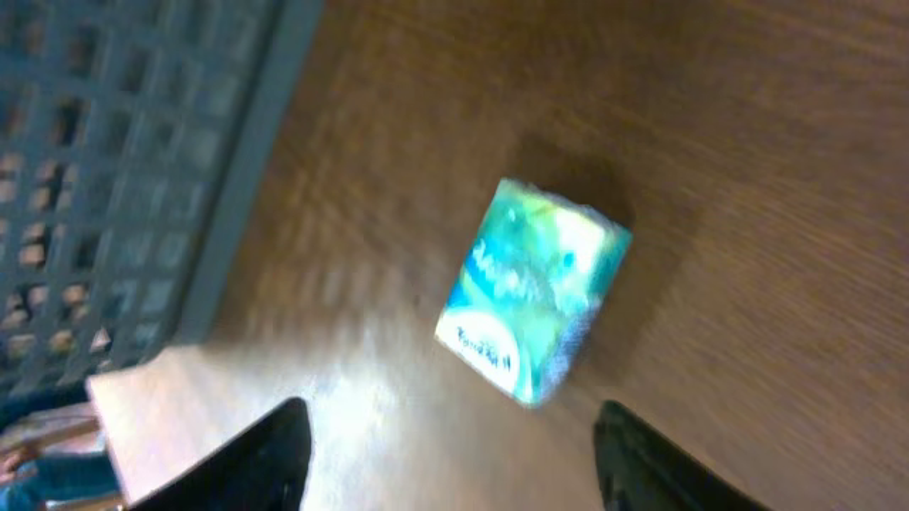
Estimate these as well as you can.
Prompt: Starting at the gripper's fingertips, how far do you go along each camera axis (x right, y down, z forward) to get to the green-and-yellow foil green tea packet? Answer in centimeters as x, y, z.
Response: (3.8, -3.5, 8.3)

